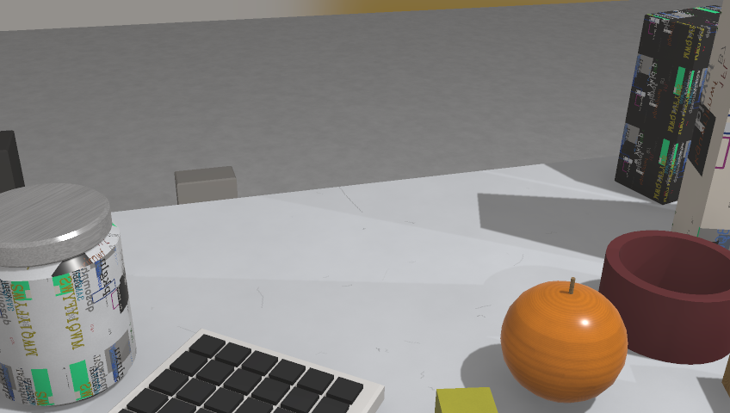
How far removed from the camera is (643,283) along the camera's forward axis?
485 mm

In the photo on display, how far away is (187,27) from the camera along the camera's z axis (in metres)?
4.496

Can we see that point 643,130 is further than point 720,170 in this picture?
Yes

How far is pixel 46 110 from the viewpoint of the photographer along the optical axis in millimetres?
3175

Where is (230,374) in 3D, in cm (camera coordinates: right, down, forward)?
(-8.0, 10.0, 45.0)

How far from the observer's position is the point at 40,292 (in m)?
0.402

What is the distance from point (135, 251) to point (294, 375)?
22.1 centimetres

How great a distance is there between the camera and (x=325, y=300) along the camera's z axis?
0.547 m

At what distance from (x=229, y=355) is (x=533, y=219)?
12.48 inches

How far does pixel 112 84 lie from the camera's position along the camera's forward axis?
11.479 feet

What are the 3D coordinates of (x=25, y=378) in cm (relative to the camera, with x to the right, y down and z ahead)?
(-19.1, 9.6, 42.6)

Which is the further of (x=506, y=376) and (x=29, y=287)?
(x=506, y=376)

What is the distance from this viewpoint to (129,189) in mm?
2514

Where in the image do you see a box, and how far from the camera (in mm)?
[665,100], 667 mm

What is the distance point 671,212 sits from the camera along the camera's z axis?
2.238ft

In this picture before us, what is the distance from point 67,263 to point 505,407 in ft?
0.859

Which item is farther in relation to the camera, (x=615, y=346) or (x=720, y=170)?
(x=720, y=170)
